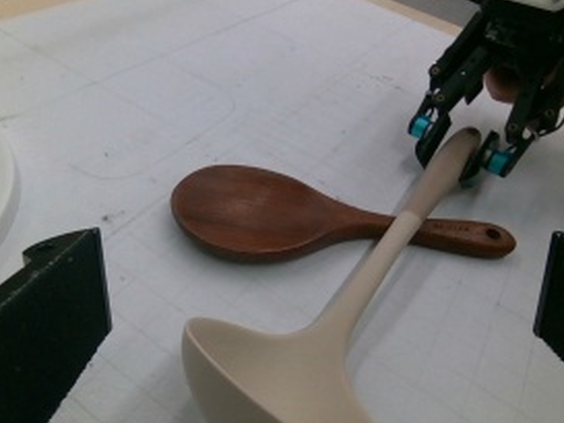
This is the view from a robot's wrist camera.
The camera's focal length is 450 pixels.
> The wooden spoon at <253, 213> — depth (millimetres)? A rough figure will do. Don't use digits.
Two hundred sixty-eight millimetres
> The ladle bowl at <294, 386> — depth (millimetres)? A rough figure will do. Don't use digits.
One hundred eighty-six millimetres
> I want to know how far the spot at pixel <403, 46> is from the camera. Report lengths in millimetres. A rough figure will do. Don't use digits.
Five hundred eleven millimetres
